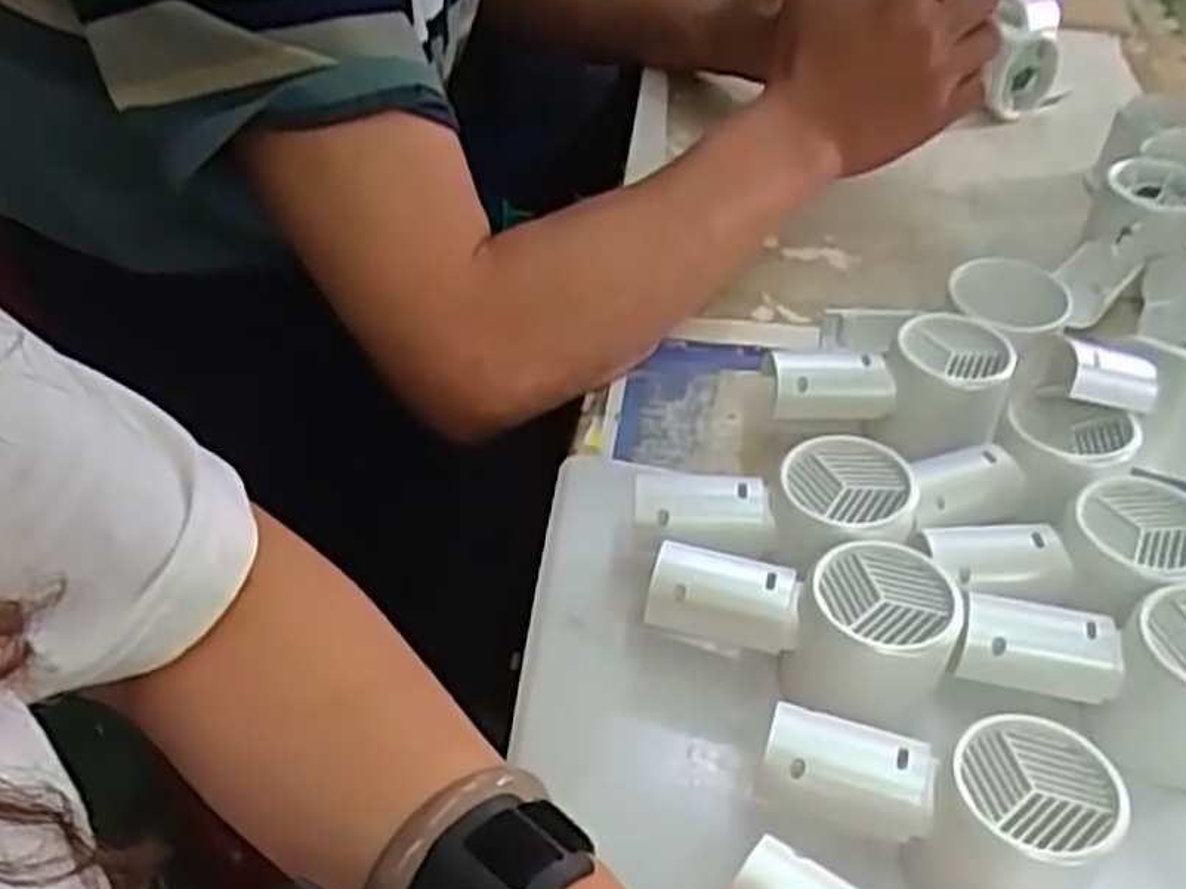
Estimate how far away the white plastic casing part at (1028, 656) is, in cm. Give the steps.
Endpoints: (963, 633), (1124, 667)
Physical size ≈ 6.3 cm
Apparent size = √((1124 - 963)² + (667 - 633)²) = 165 px
Focal length ≈ 1100 px
Depth = focal length × physical size / apparent size = 1100 × 6.3 / 165 = 42.0 cm
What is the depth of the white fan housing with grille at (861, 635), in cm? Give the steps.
Endpoints: (903, 544), (848, 719)
Physical size ≈ 6.9 cm
Apparent size = √((903 - 848)² + (719 - 544)²) = 183 px
Depth = focal length × physical size / apparent size = 1100 × 6.9 / 183 = 41.5 cm
